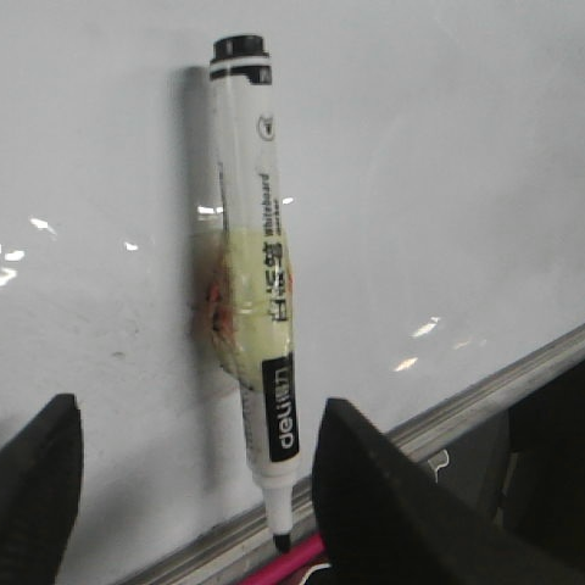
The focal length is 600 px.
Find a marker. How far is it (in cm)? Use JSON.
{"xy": [250, 295], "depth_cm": 15.2}
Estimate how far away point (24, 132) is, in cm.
13.8
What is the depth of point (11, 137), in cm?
13.6
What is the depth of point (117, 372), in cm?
16.2
